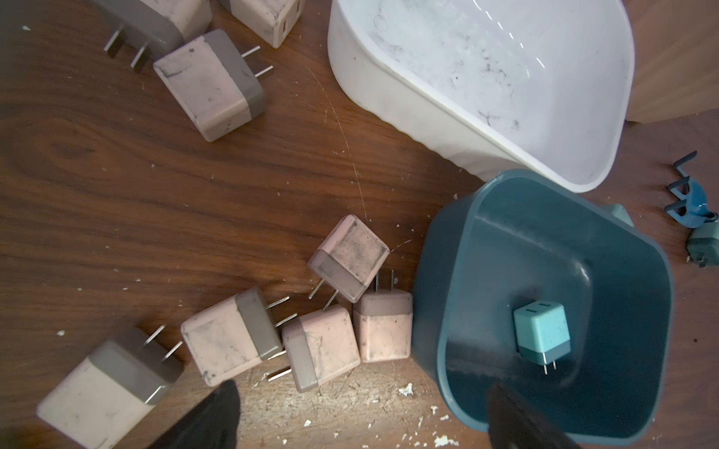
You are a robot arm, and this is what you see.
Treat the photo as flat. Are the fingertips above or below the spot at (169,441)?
Above

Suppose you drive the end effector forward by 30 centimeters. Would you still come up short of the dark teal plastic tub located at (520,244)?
No

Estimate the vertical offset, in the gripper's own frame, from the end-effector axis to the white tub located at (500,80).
10.6 centimeters up

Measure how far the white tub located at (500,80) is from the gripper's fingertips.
28.0 centimeters

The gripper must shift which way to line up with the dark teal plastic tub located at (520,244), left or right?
Right

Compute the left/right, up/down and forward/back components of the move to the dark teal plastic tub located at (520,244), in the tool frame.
16.1 centimeters to the right, 3.1 centimeters down, 16.0 centimeters forward

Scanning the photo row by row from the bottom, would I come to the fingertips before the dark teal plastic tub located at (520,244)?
Yes

